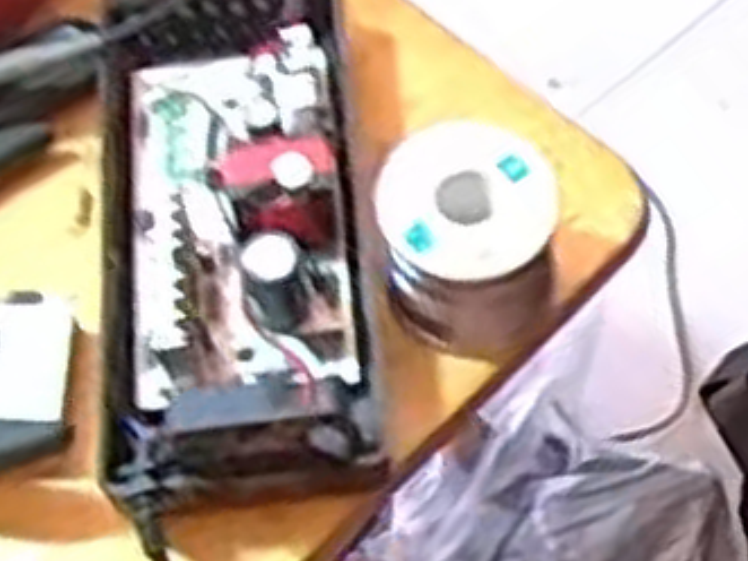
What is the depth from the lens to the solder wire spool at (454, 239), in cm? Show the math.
Edges: (465, 120), (465, 356)
Physical span across the view: about 7.3 cm
Span in the image = 356 - 120 = 236 px
Focal length: about 1590 px
Distance = focal length * physical span / span in the image = 1590 * 7.3 / 236 = 49.2 cm
